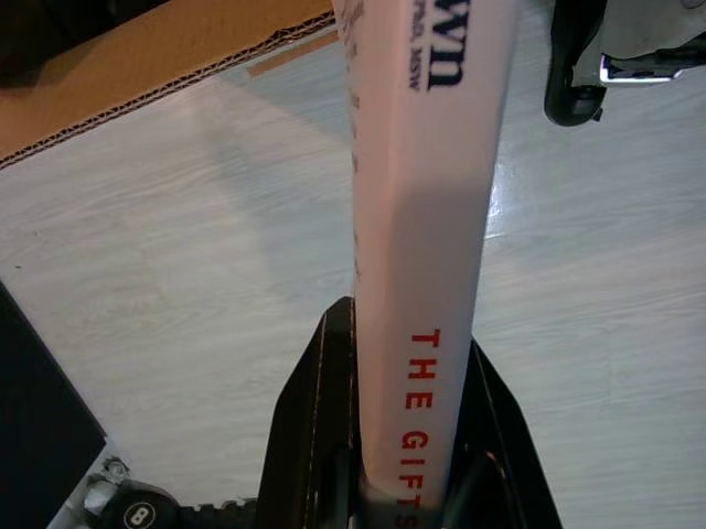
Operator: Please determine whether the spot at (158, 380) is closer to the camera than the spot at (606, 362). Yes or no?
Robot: no
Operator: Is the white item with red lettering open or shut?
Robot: Shut
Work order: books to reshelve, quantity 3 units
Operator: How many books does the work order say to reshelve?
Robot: The work order says to reshelve 3 units.
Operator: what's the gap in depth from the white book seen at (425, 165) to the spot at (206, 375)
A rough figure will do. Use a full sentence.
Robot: Relative to the camera, the spot at (206, 375) is deeper than the white book seen at (425, 165) by 714mm.
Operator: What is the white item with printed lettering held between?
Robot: Two black gripper fingers
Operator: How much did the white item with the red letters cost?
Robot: The photo can't tell that.
